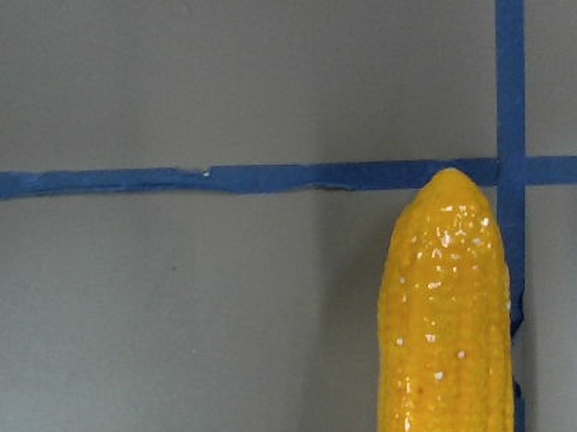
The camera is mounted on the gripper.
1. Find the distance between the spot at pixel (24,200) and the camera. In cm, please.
About 22.0 cm
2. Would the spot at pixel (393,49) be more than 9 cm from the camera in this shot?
Yes
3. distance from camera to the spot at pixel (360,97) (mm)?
About 224 mm
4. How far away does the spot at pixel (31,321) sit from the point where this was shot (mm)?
About 222 mm
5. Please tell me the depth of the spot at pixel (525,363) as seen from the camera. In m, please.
About 0.230 m
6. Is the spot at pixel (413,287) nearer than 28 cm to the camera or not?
Yes
